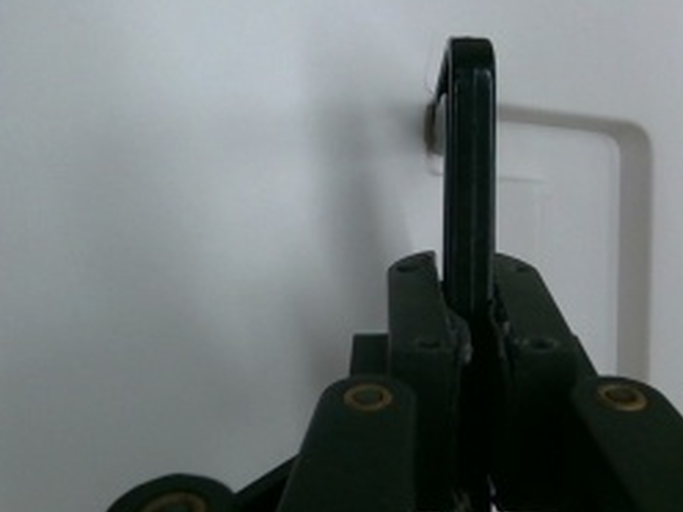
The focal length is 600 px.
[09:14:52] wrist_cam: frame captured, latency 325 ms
Query: Quick one: depth of the thin black handle at pixel column 466, row 150? Tell me briefly.
Result: Estimated at 0.090 meters.
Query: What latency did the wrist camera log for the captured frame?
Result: The logged latency was 325 ms.
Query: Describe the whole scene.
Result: A dark gripper with brass-coloured rings at its joints reaches up from the bottom of the view, closed around a slim, black upright piece. Behind it is a smooth, pale surface with soft shadows and a rounded groove on the right.
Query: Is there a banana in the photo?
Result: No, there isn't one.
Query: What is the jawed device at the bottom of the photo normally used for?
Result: It is normally used for gripping and holding objects.
